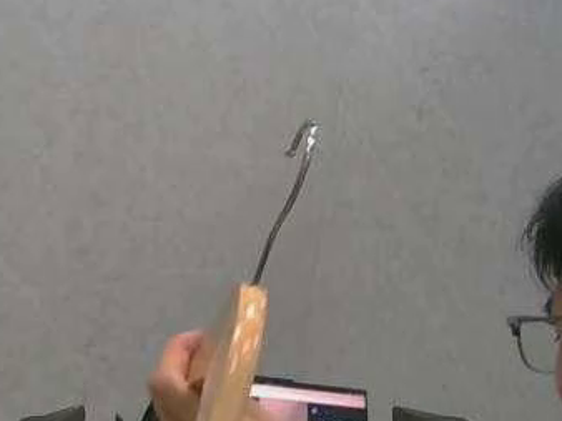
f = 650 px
**Which of the spot at (454,348) and the spot at (32,84) is the camera farther from?**
the spot at (454,348)

**Tell me the distance between the camera and the spot at (404,260). (in centimeters)**
~127.6 cm

**Tell me how far into the scene the spot at (211,32) sits, measured from the camera. (in centimeters)**
~118.5 cm

**Do you think the spot at (202,280) or the spot at (484,292) is closer to the camera?**
the spot at (202,280)

